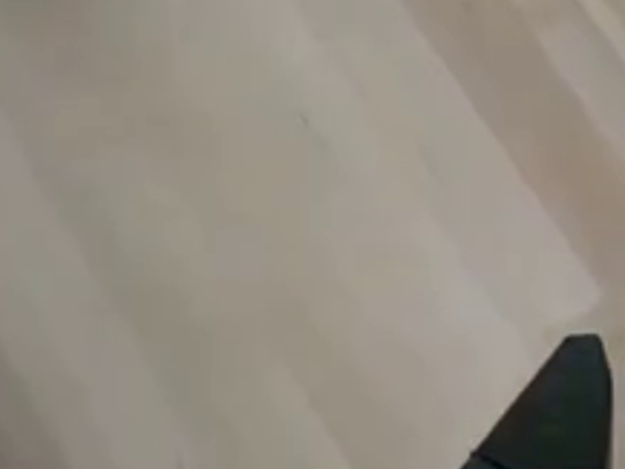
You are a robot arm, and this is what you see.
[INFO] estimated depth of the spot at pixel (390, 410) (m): 0.412
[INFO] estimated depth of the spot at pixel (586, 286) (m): 0.424
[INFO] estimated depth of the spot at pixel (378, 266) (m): 0.432
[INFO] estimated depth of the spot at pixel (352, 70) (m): 0.462
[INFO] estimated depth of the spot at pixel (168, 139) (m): 0.455
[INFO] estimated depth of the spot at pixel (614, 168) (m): 0.441
